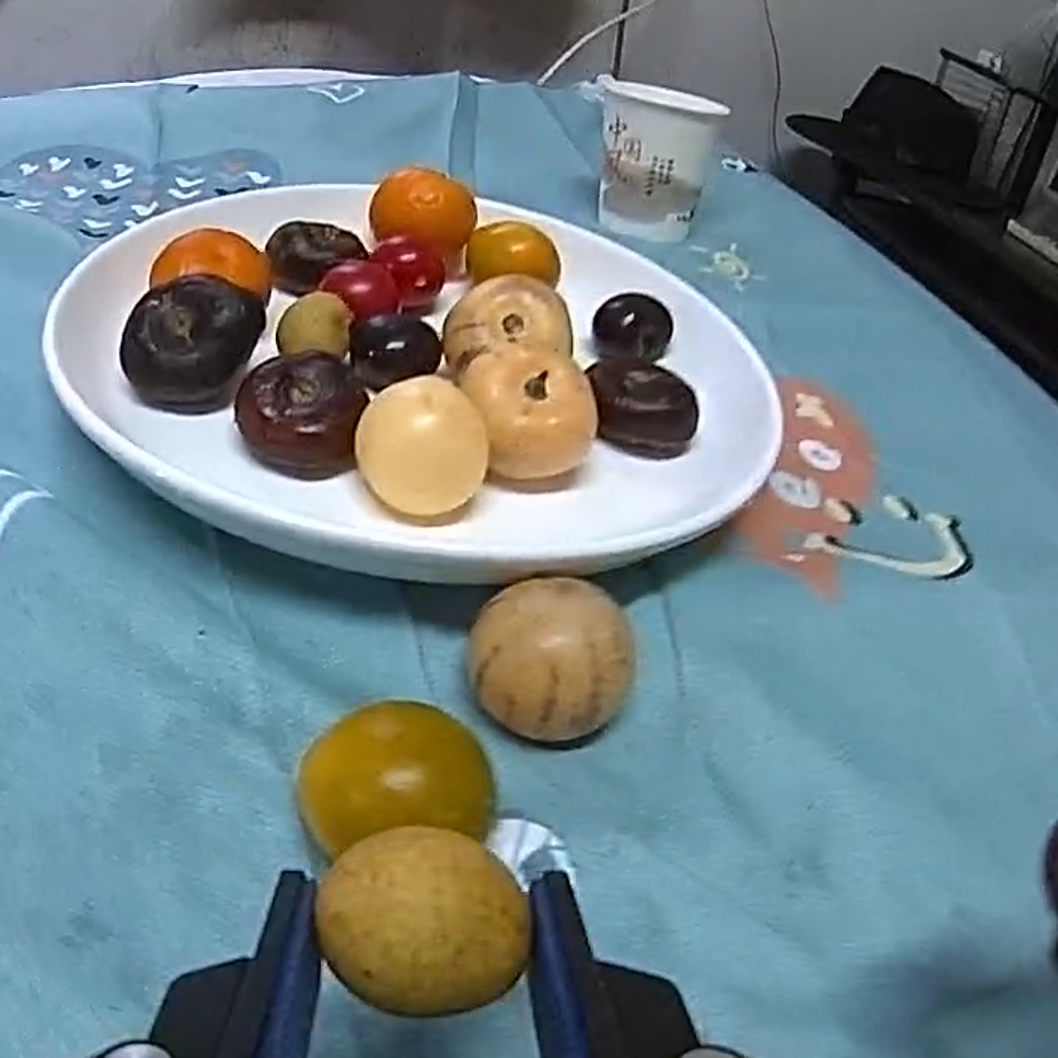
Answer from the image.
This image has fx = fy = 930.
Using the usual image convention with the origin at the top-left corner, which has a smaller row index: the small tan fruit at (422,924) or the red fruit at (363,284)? the red fruit
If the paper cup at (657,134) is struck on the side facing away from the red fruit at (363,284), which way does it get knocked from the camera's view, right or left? left
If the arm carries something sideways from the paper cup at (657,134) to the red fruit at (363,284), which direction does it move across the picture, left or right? left
